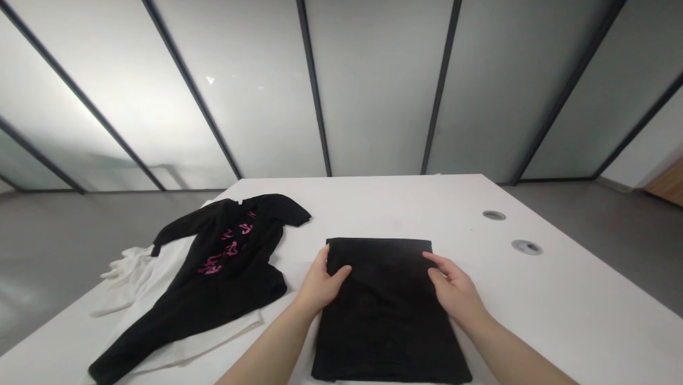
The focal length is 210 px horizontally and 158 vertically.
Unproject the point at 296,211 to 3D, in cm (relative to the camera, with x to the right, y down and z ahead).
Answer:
(-15.8, 9.2, 76.2)

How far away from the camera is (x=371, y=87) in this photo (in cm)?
180.3

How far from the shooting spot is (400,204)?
779 millimetres

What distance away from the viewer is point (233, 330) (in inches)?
15.19

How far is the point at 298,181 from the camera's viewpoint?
1.023 metres

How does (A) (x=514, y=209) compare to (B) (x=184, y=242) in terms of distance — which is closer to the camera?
(B) (x=184, y=242)

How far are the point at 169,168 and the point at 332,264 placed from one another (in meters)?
3.194

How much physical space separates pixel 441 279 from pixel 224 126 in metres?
2.470

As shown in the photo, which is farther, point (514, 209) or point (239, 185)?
point (239, 185)

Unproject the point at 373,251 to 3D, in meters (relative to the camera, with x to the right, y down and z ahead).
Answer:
(0.072, 0.174, 0.458)

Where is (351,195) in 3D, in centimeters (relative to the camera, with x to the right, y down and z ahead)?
(4.2, 1.6, 86.6)

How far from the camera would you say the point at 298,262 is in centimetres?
54.9

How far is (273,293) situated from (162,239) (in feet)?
1.362

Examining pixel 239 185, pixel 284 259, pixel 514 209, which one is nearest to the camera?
pixel 284 259

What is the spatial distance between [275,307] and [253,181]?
80.5 cm

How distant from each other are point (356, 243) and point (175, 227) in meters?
0.561

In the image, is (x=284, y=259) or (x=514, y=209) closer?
(x=284, y=259)

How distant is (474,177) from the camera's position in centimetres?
95.2

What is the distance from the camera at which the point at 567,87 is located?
1.663 metres

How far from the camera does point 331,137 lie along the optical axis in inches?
85.89

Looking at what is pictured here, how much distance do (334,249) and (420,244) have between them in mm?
192

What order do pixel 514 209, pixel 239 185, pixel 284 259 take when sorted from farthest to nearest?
pixel 239 185, pixel 514 209, pixel 284 259

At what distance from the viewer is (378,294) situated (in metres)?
0.409
